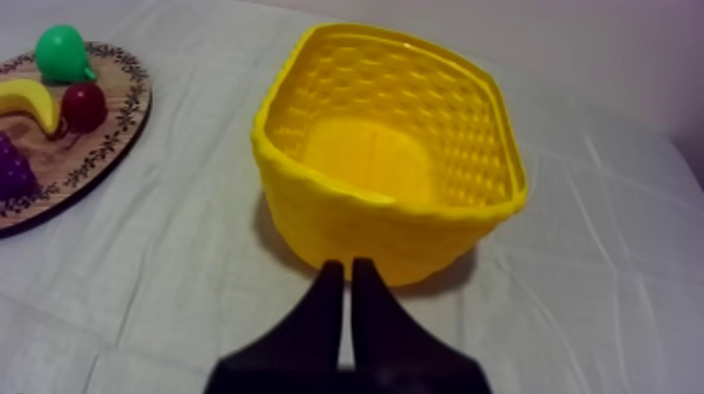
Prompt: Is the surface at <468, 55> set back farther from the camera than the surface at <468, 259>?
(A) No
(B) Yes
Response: (B)

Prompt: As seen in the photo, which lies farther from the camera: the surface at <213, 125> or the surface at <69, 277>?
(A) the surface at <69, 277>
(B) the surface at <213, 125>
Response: (B)

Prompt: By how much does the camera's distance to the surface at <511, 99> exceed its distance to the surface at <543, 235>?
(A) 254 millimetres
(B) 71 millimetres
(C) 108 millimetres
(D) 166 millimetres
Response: (D)

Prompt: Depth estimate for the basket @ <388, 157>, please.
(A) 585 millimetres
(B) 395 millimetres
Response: (B)

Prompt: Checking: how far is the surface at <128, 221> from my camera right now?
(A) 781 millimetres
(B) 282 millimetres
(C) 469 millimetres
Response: (B)

